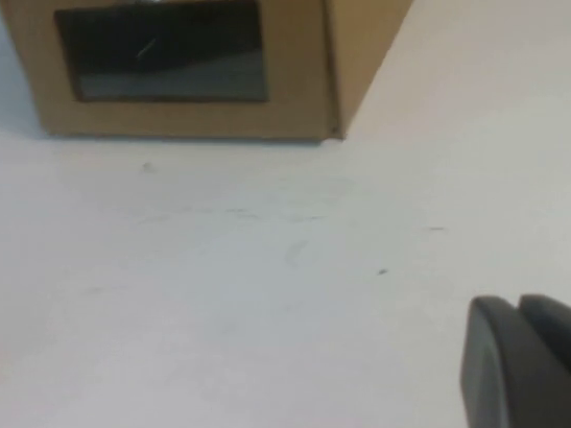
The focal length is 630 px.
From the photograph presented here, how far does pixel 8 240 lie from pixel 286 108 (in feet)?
0.72

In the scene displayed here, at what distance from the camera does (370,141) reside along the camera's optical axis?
0.47m

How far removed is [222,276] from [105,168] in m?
0.18

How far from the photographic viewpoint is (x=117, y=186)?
0.48 m

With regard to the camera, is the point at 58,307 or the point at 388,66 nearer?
the point at 58,307

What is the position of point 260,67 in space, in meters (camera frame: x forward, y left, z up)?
(0.449, 0.018, 0.104)

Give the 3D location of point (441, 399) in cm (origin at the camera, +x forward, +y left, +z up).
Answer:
(28.8, -7.0, -8.4)

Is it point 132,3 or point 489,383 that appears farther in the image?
point 132,3

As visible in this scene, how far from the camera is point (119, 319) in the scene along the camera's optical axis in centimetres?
36.6

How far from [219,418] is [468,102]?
0.31m

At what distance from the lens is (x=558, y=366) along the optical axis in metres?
0.09

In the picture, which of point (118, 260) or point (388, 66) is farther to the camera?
point (388, 66)

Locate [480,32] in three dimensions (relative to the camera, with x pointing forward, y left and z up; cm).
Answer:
(57.2, -17.3, 16.1)

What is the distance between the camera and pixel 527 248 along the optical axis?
0.35m

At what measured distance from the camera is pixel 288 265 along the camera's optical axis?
14.81 inches

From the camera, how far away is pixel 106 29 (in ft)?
1.57

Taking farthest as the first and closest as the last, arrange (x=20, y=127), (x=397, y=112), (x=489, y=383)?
(x=20, y=127)
(x=397, y=112)
(x=489, y=383)

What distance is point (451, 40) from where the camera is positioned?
571 mm

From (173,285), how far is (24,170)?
0.730 ft

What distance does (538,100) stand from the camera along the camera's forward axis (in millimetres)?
468

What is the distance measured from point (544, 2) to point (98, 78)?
409mm

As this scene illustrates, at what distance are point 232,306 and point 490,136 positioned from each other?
0.22m

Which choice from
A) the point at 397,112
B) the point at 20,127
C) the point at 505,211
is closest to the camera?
the point at 505,211
